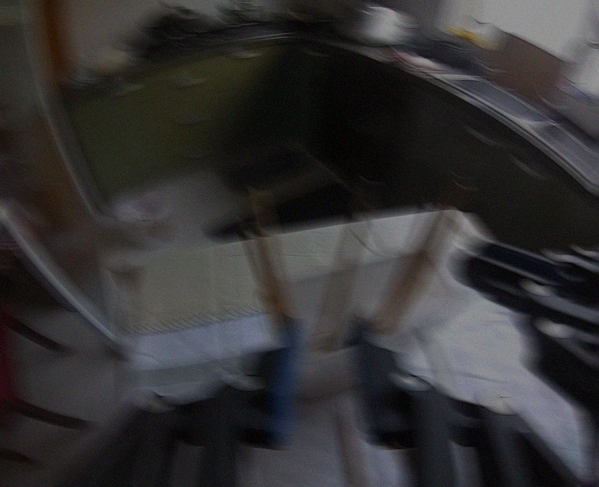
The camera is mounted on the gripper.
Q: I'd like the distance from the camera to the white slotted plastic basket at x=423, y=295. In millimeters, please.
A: 234 mm.
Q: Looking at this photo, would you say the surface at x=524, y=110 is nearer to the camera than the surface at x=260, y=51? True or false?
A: True.
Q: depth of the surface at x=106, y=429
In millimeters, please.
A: 783 mm.
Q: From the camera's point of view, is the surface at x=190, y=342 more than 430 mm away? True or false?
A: False.
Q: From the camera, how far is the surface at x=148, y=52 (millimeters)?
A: 1255 mm.
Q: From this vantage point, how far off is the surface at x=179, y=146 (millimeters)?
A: 1510 mm.
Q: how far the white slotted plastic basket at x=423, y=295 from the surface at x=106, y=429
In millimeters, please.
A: 1230 mm.
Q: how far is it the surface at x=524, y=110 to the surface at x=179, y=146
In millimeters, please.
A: 1713 mm.
